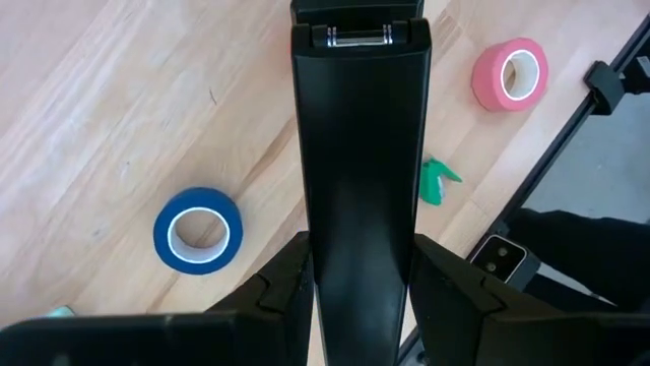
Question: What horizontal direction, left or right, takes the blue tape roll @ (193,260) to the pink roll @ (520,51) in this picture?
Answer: right

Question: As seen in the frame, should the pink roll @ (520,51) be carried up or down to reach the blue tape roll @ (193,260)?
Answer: down

